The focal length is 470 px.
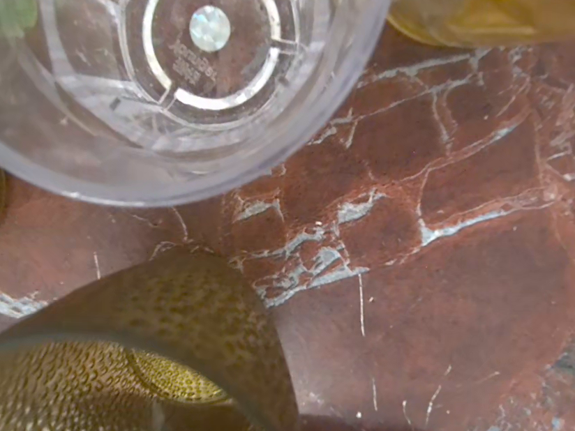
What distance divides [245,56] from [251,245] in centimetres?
6.2

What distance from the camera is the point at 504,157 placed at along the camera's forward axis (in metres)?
0.167

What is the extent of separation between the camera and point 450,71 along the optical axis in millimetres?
163

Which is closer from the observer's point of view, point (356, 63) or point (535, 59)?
point (356, 63)

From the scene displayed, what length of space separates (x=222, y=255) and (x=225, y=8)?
0.081 meters

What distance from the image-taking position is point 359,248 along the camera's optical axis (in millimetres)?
172

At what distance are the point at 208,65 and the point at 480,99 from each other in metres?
0.096

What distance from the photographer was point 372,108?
165 millimetres

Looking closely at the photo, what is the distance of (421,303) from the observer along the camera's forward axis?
0.574 ft

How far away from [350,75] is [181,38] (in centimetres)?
10.2

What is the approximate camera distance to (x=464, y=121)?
0.165 metres

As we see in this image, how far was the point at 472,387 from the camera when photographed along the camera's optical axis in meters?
0.180

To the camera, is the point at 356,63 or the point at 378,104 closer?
the point at 356,63

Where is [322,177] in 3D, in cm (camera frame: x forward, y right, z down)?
(16.8, 1.3, -1.3)

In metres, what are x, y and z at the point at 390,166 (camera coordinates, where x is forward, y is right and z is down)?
(0.168, 0.037, -0.017)

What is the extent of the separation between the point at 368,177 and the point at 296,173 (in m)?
0.026

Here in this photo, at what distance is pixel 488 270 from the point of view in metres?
0.173

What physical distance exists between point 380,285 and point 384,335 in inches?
0.71

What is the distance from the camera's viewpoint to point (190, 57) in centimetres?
16.1

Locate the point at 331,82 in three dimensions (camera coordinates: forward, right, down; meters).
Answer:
(0.077, 0.007, -0.020)

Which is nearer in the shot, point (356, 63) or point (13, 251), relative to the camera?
point (356, 63)
